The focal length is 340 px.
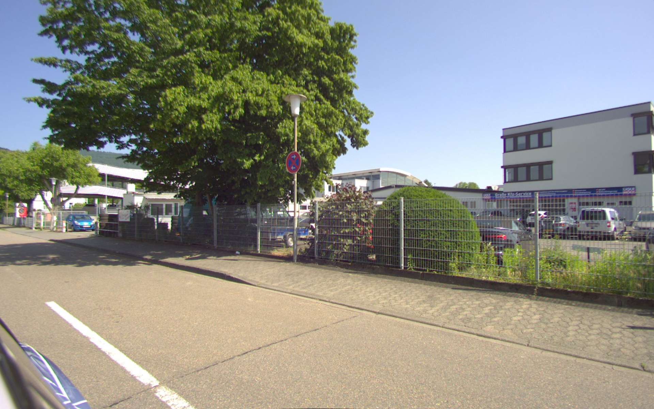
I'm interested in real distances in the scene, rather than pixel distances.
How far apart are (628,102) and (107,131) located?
135 feet

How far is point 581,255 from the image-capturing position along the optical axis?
215 inches

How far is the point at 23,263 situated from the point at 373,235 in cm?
958

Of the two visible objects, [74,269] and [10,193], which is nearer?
[74,269]

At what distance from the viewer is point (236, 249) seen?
1053 centimetres

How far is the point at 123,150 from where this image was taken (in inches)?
562

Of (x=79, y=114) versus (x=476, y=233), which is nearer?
(x=476, y=233)

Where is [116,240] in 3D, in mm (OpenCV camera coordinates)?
(-9516, 1671, 15765)

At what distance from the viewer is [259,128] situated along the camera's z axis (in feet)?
35.2

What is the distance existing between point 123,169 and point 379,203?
52440 millimetres

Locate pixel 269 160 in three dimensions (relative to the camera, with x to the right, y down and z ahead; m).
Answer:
(-1.64, -1.30, 10.65)

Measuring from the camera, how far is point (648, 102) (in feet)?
98.4

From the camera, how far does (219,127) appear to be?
34.7ft

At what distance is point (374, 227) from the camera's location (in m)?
9.79

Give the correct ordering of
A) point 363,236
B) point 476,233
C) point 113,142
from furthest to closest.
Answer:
point 113,142 → point 363,236 → point 476,233

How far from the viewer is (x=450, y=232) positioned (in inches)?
285

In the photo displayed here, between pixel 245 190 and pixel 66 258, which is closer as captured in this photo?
pixel 66 258

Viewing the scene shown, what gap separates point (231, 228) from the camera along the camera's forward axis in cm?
1414

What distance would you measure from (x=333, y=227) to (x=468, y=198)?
147 inches

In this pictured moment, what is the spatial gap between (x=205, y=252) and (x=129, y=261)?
2041 millimetres

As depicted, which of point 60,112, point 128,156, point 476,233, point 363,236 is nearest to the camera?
point 476,233

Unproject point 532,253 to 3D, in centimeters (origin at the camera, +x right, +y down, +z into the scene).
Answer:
(410, 95, 660)

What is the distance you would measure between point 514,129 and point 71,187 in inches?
2239
